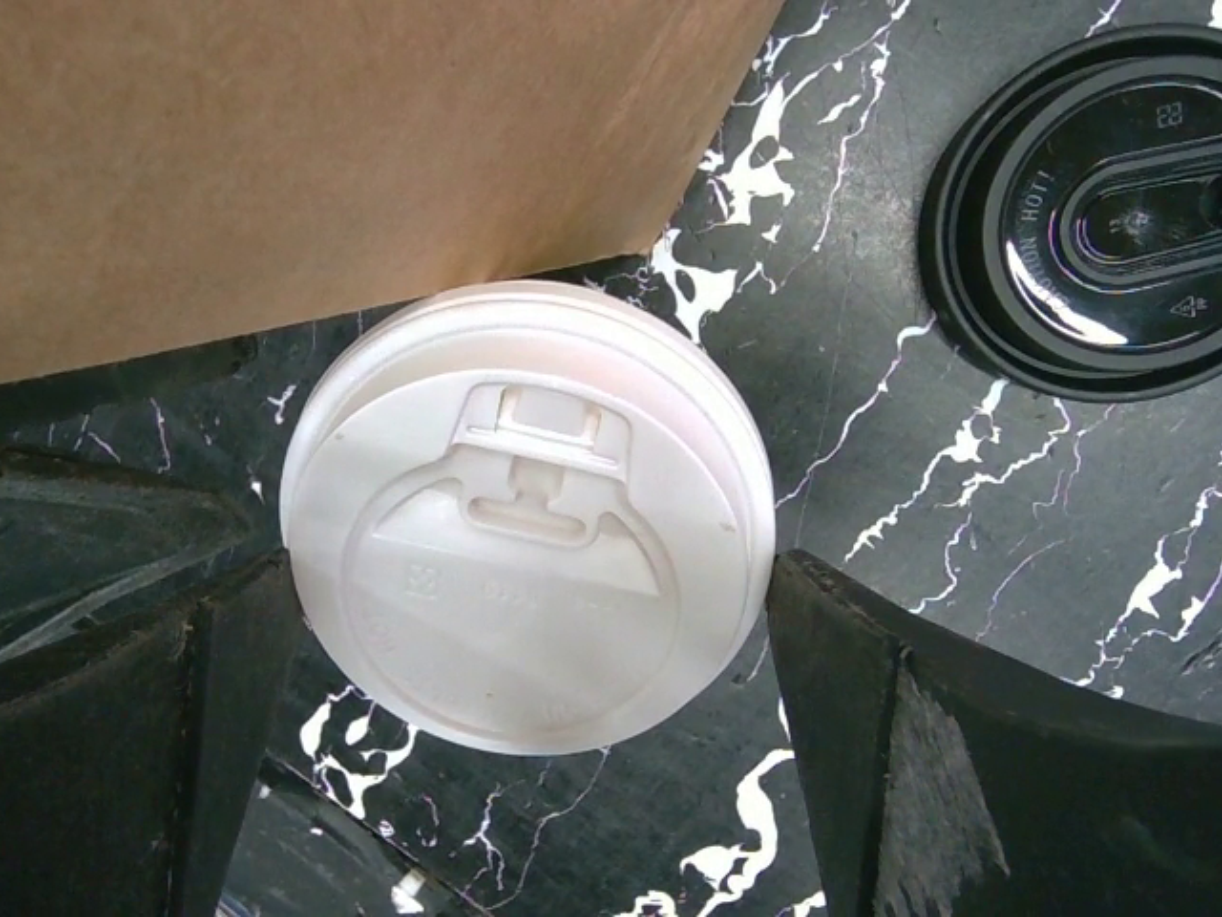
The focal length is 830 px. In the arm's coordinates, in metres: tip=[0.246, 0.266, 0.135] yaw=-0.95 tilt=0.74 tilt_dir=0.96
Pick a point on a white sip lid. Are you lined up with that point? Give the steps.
White sip lid: pixel (527, 486)
Where the gripper would land, going straight down: (528, 565)
Error right in the picture ≈ 0.003 m
Error up in the picture ≈ 0.016 m
Picture right, in the arm's axes = (cos(yaw), sin(yaw)) = (cos(-0.95), sin(-0.95)) = (0.582, -0.813)
Picture up, in the arm's axes = (-sin(yaw), cos(yaw)) = (0.813, 0.582)
Move = error right · picture right + error up · picture up = 0.003 · (0.582, -0.813) + 0.016 · (0.813, 0.582) = (0.015, 0.007) m
Target = tip + move = (0.246, 0.266) + (0.015, 0.007) = (0.261, 0.273) m
Length of the move = √(0.015² + 0.007²) = 0.017 m
Lined up (within 0.02 m)? 0.017 < 0.02, so yes
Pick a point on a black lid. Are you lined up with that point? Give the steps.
Black lid: pixel (1135, 201)
Where the gripper would land, going straight down: (528, 565)
Error right in the picture ≈ 0.119 m
Error up in the picture ≈ 0.070 m
Picture right, in the arm's axes = (cos(yaw), sin(yaw)) = (cos(-0.95), sin(-0.95)) = (0.582, -0.813)
Picture up, in the arm's axes = (-sin(yaw), cos(yaw)) = (0.813, 0.582)
Move = error right · picture right + error up · picture up = 0.119 · (0.582, -0.813) + 0.070 · (0.813, 0.582) = (0.126, -0.056) m
Target = tip + move = (0.246, 0.266) + (0.126, -0.056) = (0.372, 0.210) m
Length of the move = √(0.126² + (-0.056)²) = 0.138 m
Lined up (within 0.02 m)? 0.138 ≥ 0.02, so no
